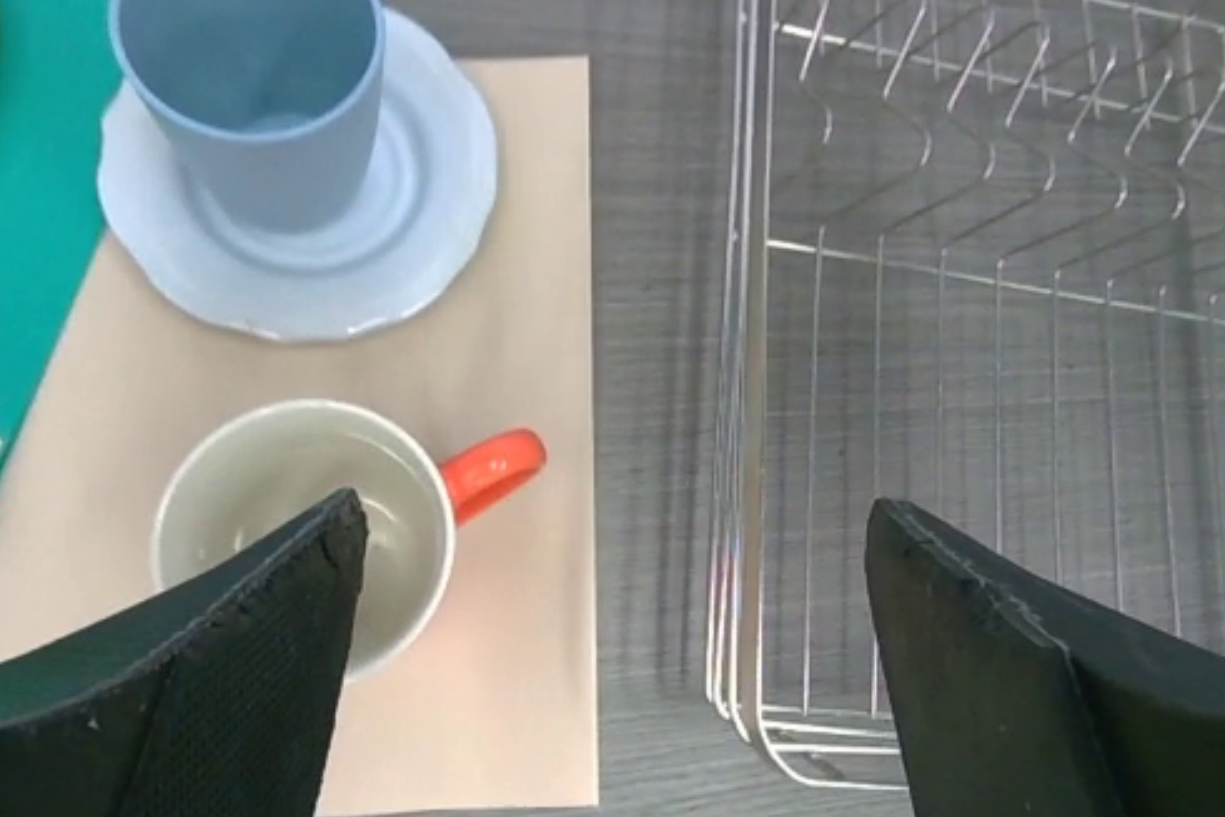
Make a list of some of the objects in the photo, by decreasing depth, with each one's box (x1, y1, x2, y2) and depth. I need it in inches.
light blue saucer: [98, 10, 499, 341]; 15.5 in
white mug: [150, 398, 546, 682]; 11.9 in

